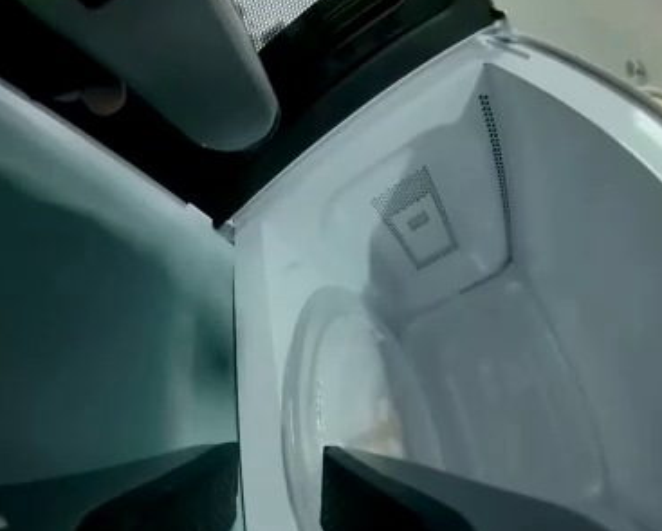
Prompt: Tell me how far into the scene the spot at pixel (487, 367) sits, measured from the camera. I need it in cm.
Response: 29.7 centimetres

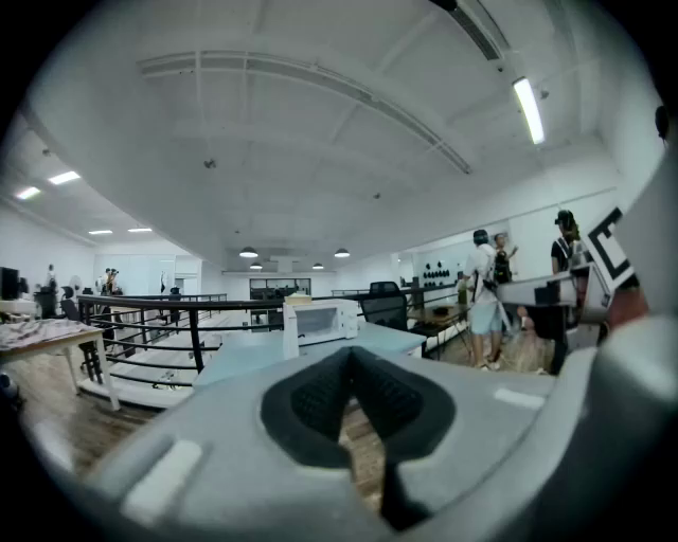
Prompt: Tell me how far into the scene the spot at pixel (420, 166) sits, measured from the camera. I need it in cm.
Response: 315.4 centimetres

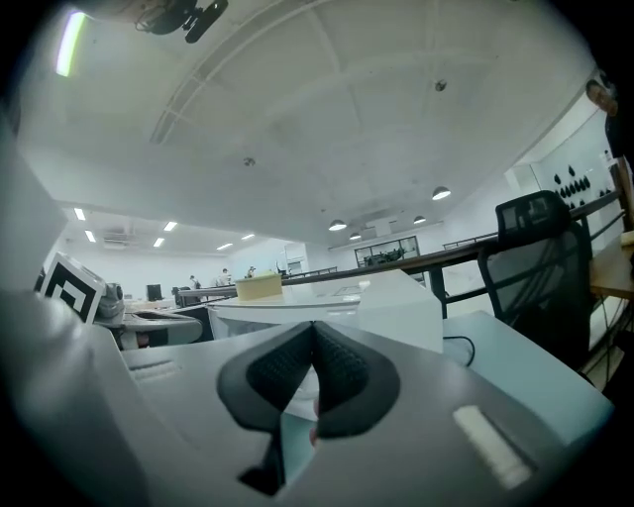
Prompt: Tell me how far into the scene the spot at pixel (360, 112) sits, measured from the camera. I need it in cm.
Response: 209.8 centimetres

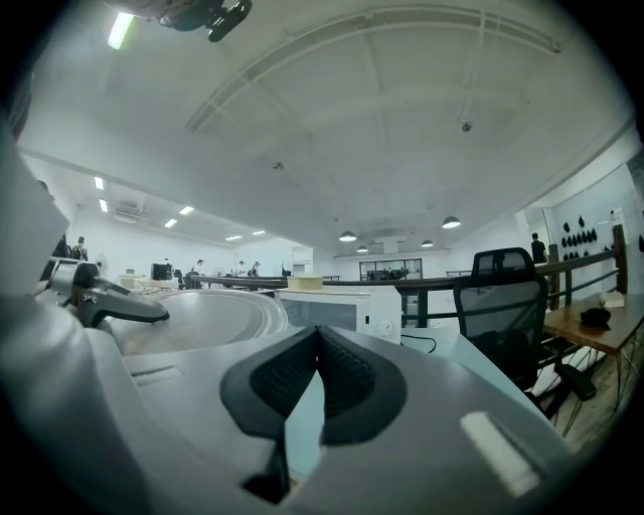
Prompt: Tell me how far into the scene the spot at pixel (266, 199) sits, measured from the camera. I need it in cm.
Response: 355.2 centimetres

